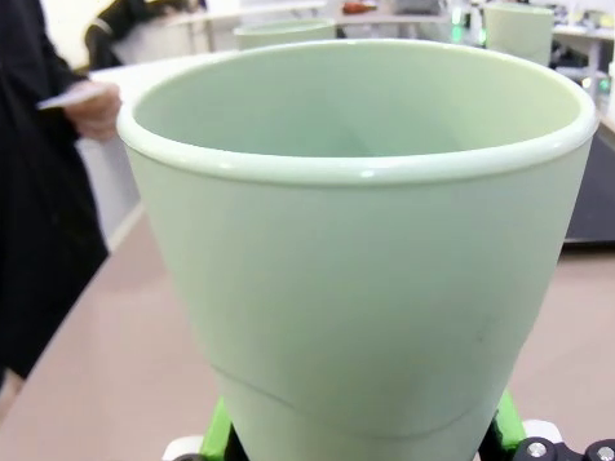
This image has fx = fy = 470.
**Question:** By what amount is the surface at <135, 62> deeper than the surface at <598, 355>? Answer in m. Digits only.
**Answer:** 3.68

**Question:** By what amount is the surface at <230, 48> deeper than the surface at <304, 137>? Answer in m. Digits only.
**Answer:** 3.57

**Question:** By what amount is the surface at <114, 39> deeper than the surface at <25, 434>? Answer in m. Digits only.
**Answer:** 3.45

**Question:** From the viewpoint of this shot, is the surface at <198, 20> under 2 m away?
**Answer:** no

**Question:** The surface at <598, 355> to the surface at <230, 48>, how far? Answer in m. Digits only.
**Answer:** 3.89

**Question:** What is the direct line distance between the surface at <114, 39> and the surface at <25, 434>? Answer in m. Digits only.
**Answer:** 4.19

